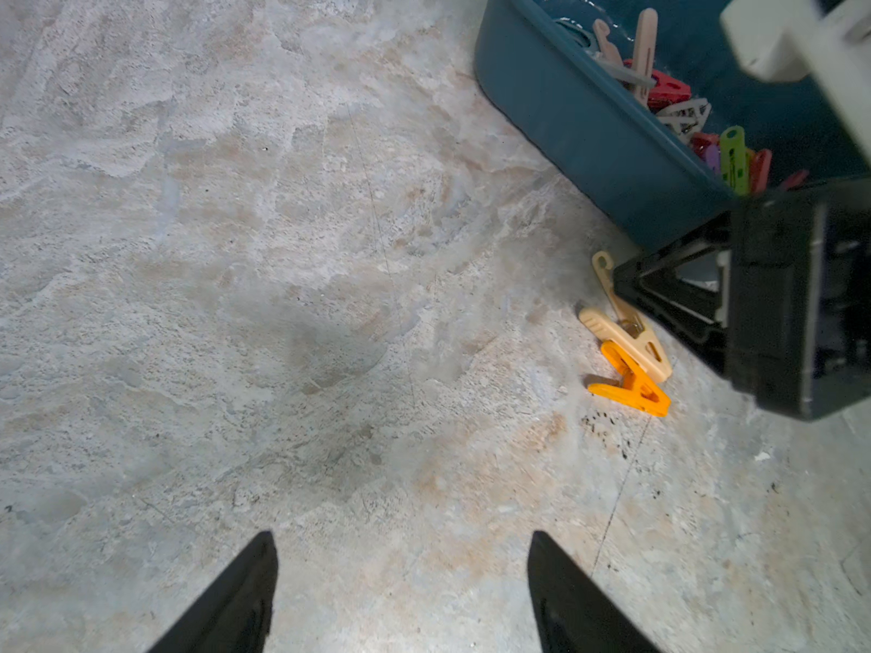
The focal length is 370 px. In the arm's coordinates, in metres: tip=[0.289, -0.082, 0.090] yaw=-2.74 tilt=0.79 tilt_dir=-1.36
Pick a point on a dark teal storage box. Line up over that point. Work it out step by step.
Dark teal storage box: at (570, 107)
Spot straight below the gripper: (370, 500)
Offset right in the picture ≈ 0.103 m
Offset up in the picture ≈ 0.191 m
Picture right, in the arm's axes = (cos(yaw), sin(yaw)) = (cos(-2.74), sin(-2.74)) = (-0.920, -0.391)
Picture up, in the arm's axes = (-sin(yaw), cos(yaw)) = (0.391, -0.920)
Move = offset right × picture right + offset up × picture up = 0.103 × (-0.920, -0.391) + 0.191 × (0.391, -0.920) = (-0.020, -0.216) m
Goal = tip + move = (0.289, -0.082) + (-0.020, -0.216) = (0.269, -0.298) m
Length of the move = √((-0.020)² + (-0.216)²) = 0.217 m
Lined up before the move (within 0.02 m)? 0.217 ≥ 0.02, so no
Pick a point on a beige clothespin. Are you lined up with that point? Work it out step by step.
Beige clothespin: at (639, 343)
Spot straight below the gripper: (370, 500)
Offset right in the picture ≈ 0.149 m
Offset up in the picture ≈ 0.075 m
Picture right, in the arm's axes = (cos(yaw), sin(yaw)) = (cos(-2.74), sin(-2.74)) = (-0.920, -0.391)
Picture up, in the arm's axes = (-sin(yaw), cos(yaw)) = (0.391, -0.920)
Move = offset right × picture right + offset up × picture up = 0.149 × (-0.920, -0.391) + 0.075 × (0.391, -0.920) = (-0.108, -0.127) m
Goal = tip + move = (0.289, -0.082) + (-0.108, -0.127) = (0.181, -0.209) m
Length of the move = √((-0.108)² + (-0.127)²) = 0.167 m
Lined up (within 0.02 m)? 0.167 ≥ 0.02, so no
